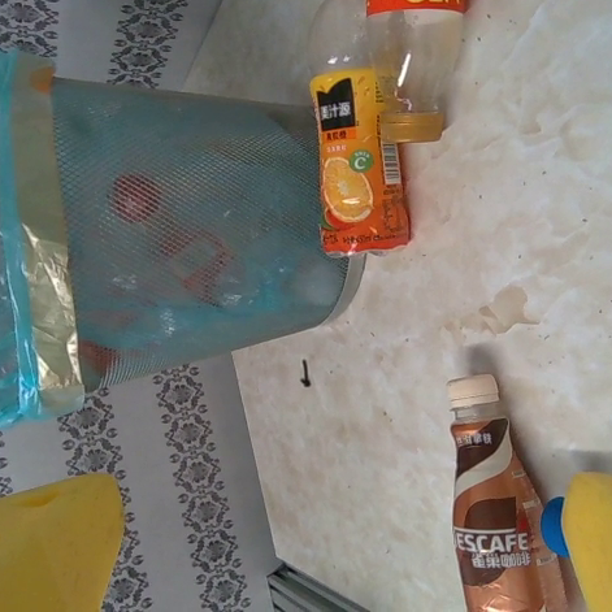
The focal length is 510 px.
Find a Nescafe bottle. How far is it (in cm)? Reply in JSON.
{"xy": [511, 572], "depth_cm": 28.6}
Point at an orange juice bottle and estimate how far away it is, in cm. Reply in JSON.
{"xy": [363, 199], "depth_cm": 35.1}
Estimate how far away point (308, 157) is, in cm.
40.3
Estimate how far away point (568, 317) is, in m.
0.287
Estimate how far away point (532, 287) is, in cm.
30.4
